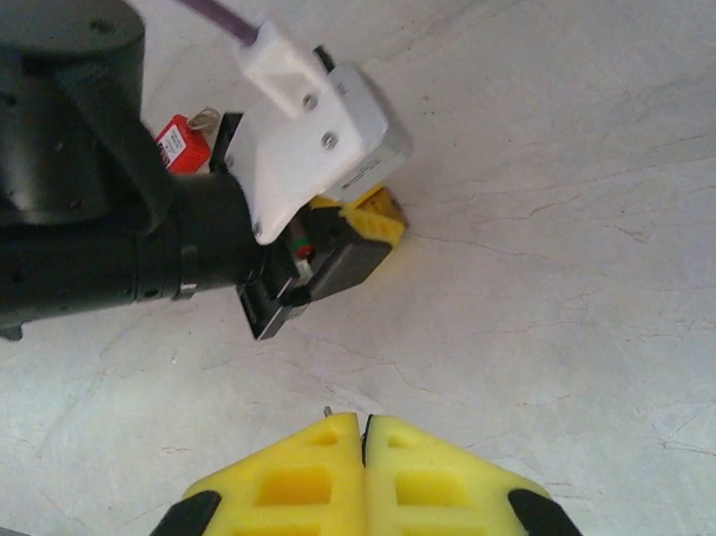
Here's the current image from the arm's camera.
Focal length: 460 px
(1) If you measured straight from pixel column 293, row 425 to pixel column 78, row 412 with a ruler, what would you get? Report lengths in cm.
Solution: 23.7 cm
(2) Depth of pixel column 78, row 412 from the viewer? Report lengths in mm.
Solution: 419 mm
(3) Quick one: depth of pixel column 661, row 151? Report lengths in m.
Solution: 0.235 m
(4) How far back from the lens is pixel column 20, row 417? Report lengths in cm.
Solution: 46.0 cm
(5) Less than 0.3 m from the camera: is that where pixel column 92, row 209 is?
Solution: yes
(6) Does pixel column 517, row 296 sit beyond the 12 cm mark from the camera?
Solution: yes
